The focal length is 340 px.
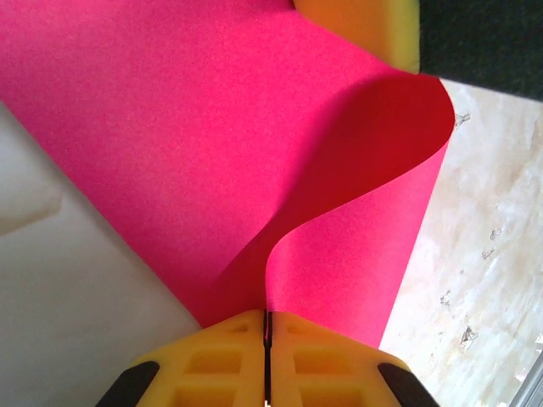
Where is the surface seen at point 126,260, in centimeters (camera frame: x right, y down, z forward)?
(-3.0, 1.2, 7.2)

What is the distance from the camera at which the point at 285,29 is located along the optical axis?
0.080 m

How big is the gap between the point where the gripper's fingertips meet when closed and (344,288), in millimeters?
26

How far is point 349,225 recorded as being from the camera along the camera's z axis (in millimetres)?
96

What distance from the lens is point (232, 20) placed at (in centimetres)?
7.3

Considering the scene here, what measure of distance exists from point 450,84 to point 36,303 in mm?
143

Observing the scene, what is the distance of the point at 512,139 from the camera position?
0.518 feet

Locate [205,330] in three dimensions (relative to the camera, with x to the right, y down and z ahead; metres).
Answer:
(-0.014, 0.029, 0.078)

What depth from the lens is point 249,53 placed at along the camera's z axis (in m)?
0.077

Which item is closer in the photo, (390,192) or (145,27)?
(145,27)

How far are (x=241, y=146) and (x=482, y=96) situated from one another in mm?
114

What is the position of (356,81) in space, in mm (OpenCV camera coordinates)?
(26, -35, 94)

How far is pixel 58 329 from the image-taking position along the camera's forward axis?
67 millimetres

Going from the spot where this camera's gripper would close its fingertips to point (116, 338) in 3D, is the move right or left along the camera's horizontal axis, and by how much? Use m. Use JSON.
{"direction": "left", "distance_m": 0.034}

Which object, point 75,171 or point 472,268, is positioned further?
point 472,268

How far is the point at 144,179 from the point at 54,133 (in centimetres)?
1.8

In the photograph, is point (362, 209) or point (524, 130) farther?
point (524, 130)

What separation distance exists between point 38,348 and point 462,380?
0.201 m

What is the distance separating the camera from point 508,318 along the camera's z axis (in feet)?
0.648

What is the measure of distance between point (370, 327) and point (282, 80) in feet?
0.277

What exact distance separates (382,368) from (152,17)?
0.080m

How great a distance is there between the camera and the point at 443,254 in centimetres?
14.3

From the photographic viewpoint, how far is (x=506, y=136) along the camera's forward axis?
15.4 centimetres

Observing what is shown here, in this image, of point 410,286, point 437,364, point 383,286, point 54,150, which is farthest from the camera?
point 437,364

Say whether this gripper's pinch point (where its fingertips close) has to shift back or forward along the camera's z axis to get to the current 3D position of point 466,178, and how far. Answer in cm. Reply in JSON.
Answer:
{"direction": "forward", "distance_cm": 4.8}

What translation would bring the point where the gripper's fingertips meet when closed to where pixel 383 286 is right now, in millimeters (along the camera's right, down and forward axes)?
(38, -8, 16)

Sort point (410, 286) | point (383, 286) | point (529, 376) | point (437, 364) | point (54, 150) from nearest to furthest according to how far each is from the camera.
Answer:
point (54, 150), point (383, 286), point (410, 286), point (437, 364), point (529, 376)
